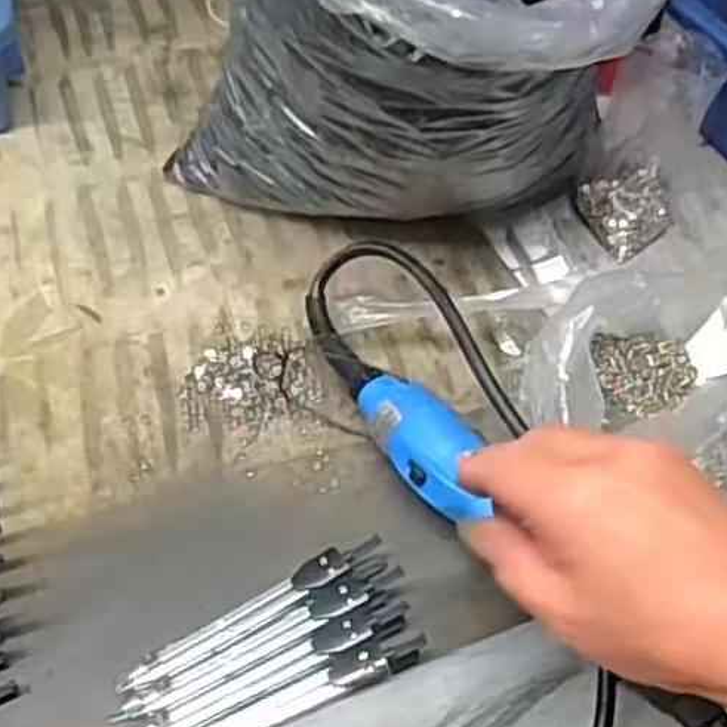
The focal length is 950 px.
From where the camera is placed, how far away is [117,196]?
555 millimetres

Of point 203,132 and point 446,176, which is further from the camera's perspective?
point 203,132

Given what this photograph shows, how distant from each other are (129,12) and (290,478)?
38.2 centimetres

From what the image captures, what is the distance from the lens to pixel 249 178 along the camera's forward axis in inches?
20.65

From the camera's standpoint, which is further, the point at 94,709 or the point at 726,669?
the point at 94,709

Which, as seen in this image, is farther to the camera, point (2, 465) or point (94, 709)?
point (2, 465)

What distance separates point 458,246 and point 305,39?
162mm

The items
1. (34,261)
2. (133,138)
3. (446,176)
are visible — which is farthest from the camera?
(133,138)

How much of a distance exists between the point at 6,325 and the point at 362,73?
0.22 m

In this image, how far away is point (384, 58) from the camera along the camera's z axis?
15.69 inches

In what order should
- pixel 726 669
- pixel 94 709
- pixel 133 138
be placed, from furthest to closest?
pixel 133 138, pixel 94 709, pixel 726 669

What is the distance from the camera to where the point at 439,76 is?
399 mm

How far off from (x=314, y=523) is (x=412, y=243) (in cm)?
18.9

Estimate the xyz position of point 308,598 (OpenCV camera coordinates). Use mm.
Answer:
(-22, 97, 380)

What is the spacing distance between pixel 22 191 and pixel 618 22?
0.34 meters

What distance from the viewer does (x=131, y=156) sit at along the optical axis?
0.58 meters

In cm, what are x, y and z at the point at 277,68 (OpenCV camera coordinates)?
(-3.9, -13.4, 45.1)

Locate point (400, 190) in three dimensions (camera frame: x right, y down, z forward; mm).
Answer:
(19, -85, 479)

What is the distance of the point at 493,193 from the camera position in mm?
493

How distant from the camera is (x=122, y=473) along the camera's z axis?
43.9cm

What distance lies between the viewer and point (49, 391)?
469 mm

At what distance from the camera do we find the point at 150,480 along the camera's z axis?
0.44 m

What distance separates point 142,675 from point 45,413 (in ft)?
0.50
